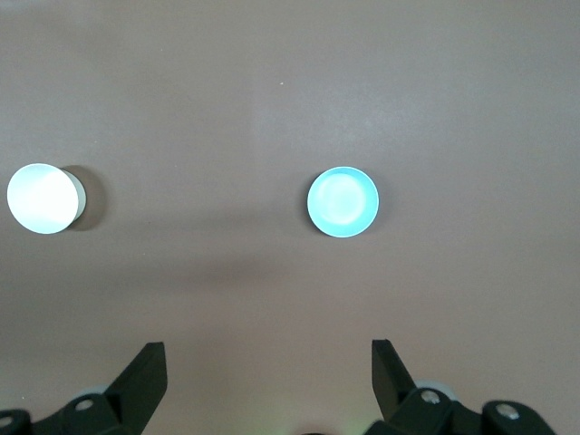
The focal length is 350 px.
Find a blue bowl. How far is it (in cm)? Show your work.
Location: (343, 202)
Endpoints: (306, 202), (379, 202)
Size in the image = 379 − 306 = 73 px
Actual size ≈ 12.5 cm
Depth = focal length × actual size / size in the image = 350 × 12.5 / 73 = 59.9 cm
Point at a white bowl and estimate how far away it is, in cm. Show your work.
Location: (41, 198)
Endpoints: (34, 232), (56, 167)
Size in the image = √((56 − 34)² + (232 − 167)²) = 69 px
Actual size ≈ 11.7 cm
Depth = focal length × actual size / size in the image = 350 × 11.7 / 69 = 59.3 cm
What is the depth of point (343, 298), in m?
0.67
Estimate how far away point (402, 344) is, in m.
0.68
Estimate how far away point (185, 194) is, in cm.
64.0
